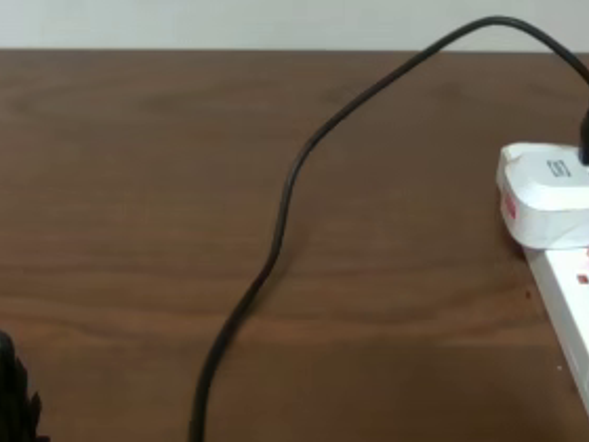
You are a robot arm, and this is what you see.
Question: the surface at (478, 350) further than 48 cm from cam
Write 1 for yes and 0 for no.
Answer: 0

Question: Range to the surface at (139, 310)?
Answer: 35.1 cm

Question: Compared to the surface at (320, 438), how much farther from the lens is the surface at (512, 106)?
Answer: 22.3 cm

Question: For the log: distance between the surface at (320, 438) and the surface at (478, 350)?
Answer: 8.6 cm

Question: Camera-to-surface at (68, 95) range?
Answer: 54.8 cm

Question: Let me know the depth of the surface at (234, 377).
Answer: 31.4 cm

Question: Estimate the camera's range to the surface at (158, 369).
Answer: 31.9 cm

